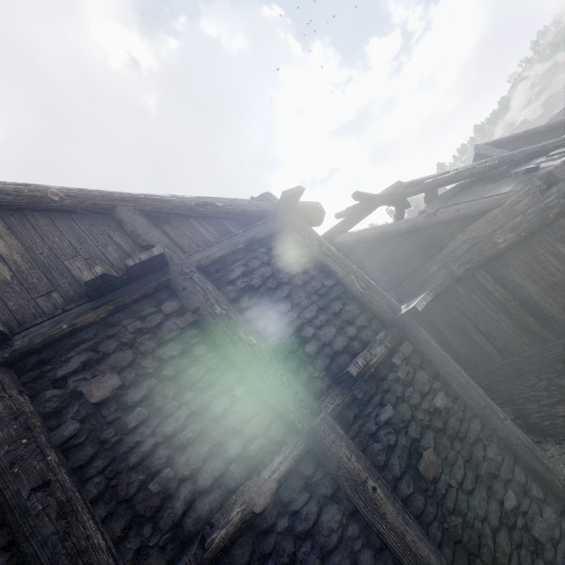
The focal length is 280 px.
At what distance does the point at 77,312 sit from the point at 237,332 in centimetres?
193

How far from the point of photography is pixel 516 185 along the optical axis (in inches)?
233

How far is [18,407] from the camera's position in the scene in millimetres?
2812

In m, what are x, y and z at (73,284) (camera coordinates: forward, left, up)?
(3.71, 2.75, -0.03)

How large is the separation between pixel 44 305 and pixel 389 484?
4789 millimetres

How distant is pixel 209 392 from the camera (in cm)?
349

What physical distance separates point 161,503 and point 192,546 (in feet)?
1.58

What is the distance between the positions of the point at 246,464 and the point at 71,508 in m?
1.63

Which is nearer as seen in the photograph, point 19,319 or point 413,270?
point 19,319

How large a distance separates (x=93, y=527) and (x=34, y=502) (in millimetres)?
547

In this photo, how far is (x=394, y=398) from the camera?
4.16 m

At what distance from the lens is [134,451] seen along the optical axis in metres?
2.98

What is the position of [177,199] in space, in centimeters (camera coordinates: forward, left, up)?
(484, 181, 143)

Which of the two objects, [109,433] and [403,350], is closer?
[109,433]

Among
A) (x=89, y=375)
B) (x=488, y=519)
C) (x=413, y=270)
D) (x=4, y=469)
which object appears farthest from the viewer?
(x=413, y=270)

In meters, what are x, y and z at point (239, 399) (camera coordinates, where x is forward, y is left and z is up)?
(3.54, 0.54, -1.47)

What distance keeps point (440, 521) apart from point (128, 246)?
18.2ft

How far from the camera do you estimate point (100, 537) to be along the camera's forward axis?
2.54 meters

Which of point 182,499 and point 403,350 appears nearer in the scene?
point 182,499

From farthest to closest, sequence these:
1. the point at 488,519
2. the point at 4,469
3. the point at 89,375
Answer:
the point at 488,519 > the point at 89,375 > the point at 4,469

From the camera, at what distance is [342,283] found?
507 centimetres

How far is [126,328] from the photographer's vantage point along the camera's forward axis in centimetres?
362

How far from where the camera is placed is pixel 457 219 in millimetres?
6453
